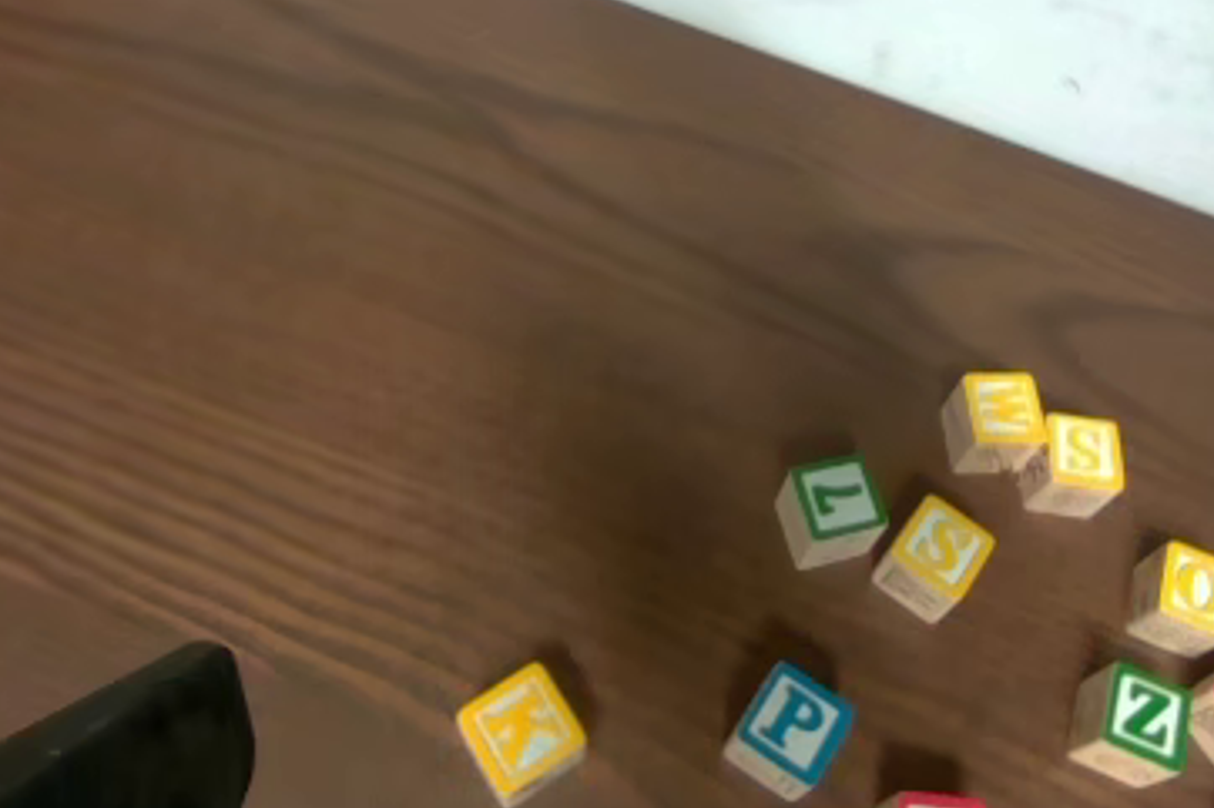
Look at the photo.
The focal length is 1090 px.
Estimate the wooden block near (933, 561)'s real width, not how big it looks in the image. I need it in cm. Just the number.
3.0
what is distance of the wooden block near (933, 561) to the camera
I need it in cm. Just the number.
39.3
